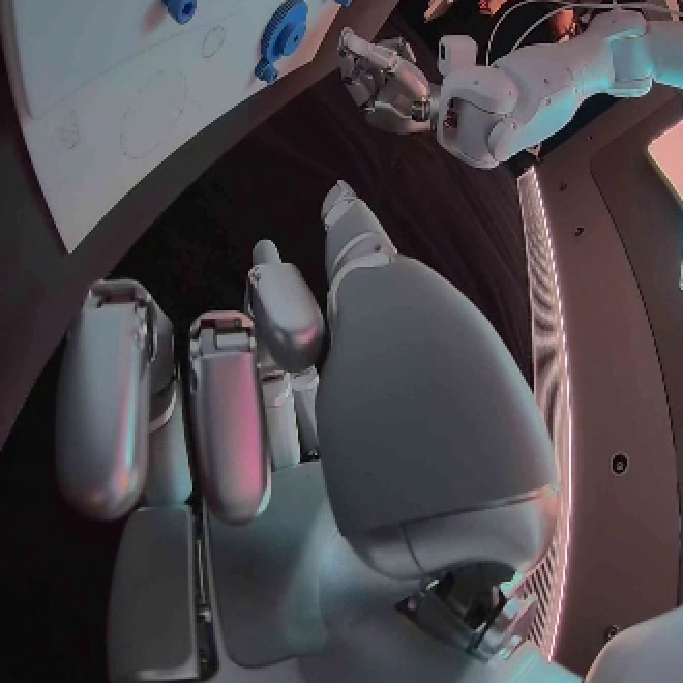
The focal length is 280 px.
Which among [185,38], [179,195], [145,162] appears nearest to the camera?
[185,38]

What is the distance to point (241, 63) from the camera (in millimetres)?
194

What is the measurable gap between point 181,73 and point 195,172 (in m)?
0.164

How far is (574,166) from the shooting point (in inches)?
72.44

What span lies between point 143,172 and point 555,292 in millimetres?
2247

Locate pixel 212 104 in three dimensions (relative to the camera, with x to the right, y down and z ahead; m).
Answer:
(-0.123, -0.174, 0.205)

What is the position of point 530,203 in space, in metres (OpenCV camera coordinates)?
(1.852, -1.021, 2.203)

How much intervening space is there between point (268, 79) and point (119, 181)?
17.2cm

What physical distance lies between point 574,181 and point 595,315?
1223 millimetres

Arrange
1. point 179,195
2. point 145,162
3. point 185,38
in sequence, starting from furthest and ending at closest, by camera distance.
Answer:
point 179,195
point 145,162
point 185,38

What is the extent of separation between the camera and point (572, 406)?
4.171ft

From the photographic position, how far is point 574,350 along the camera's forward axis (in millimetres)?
1383

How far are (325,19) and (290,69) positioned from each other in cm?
7.7

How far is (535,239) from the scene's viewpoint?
1.987m

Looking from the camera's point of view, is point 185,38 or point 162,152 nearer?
point 185,38

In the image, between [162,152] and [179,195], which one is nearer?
[162,152]

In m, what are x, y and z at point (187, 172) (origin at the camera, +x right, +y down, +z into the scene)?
(-0.181, -0.152, 0.271)

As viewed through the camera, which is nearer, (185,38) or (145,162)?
(185,38)

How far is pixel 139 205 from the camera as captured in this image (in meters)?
0.220

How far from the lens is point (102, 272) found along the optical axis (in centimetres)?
21.5

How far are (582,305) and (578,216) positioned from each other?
727 millimetres

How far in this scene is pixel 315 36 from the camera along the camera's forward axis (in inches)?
11.46

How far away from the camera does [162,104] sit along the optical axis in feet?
0.477
